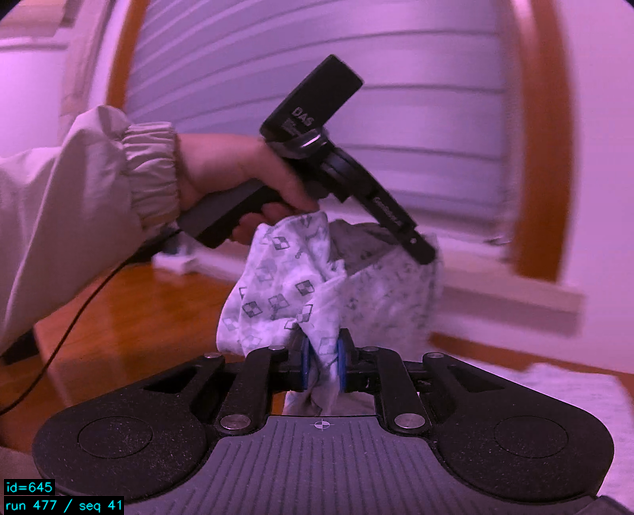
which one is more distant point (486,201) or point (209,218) As for point (486,201) and point (209,218), the farther away is point (486,201).
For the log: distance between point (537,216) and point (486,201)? The estimated distance from point (486,201) to point (537,216) is 10.6 cm.
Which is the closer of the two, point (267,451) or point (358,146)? Looking at point (267,451) and point (358,146), what sits nearer the lens is point (267,451).
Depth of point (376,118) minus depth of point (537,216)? From the camera, point (376,118) is more distant than point (537,216) by 15.7 cm.
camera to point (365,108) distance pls Looking through the camera, point (365,108) is about 47.4 cm away.
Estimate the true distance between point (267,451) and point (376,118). The Euclidean distance from point (267,451) to point (376,118) measures 52.3 cm.
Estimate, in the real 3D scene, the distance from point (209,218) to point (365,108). In the real scene, point (209,218) and point (365,108) are separated by 39.9 cm, point to point.
